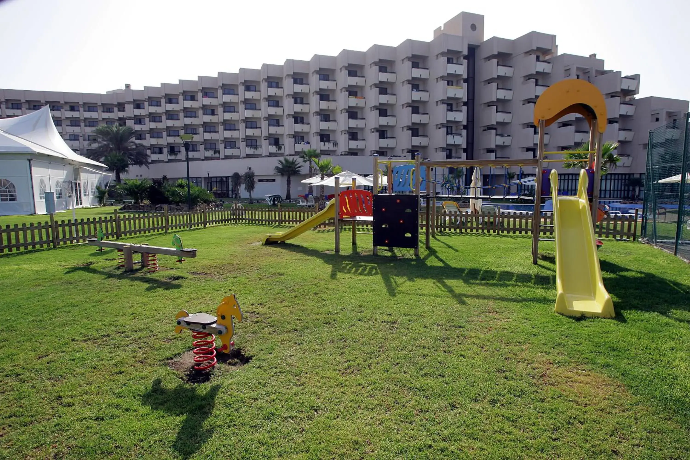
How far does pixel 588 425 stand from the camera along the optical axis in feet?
11.1

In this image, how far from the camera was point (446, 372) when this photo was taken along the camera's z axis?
4324 mm

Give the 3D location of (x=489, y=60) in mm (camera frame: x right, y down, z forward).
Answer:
(19483, -22893, 52000)

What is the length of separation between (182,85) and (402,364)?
220 ft

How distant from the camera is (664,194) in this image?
37.1 ft

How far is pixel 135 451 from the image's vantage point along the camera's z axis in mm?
3156

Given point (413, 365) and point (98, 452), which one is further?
point (413, 365)

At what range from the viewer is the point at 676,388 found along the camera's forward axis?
12.7 feet

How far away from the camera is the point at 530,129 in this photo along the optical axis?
4991 centimetres

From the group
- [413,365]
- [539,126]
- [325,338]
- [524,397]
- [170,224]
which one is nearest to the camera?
[524,397]

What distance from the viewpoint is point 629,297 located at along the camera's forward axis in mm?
6848

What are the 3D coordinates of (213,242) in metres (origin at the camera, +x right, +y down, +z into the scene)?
(-4.81, 0.46, 14.10)

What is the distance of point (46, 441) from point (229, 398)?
1.50m

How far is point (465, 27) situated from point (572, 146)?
21.1m

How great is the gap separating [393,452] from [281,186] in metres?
49.4

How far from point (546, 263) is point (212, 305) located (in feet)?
26.9

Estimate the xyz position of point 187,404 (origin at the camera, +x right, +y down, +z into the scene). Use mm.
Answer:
(-1541, 1712, 3781)

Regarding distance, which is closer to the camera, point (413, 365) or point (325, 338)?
point (413, 365)

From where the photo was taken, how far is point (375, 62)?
52406 millimetres

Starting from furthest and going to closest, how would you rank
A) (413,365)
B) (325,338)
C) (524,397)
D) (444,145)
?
1. (444,145)
2. (325,338)
3. (413,365)
4. (524,397)

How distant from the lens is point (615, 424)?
3381 mm

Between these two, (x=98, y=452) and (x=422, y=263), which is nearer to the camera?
(x=98, y=452)

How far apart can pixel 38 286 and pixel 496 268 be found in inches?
403
